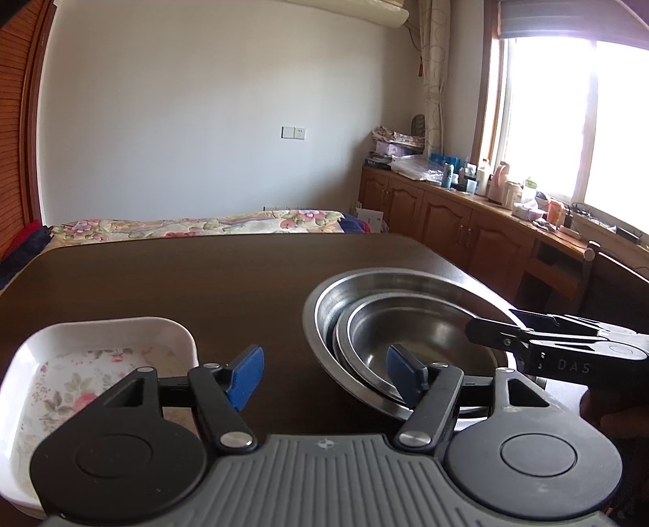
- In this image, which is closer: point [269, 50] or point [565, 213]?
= point [565, 213]
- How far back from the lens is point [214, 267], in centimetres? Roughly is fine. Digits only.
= 37
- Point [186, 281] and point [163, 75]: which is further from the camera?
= point [163, 75]
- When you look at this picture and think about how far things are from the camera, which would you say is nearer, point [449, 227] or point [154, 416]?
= point [154, 416]
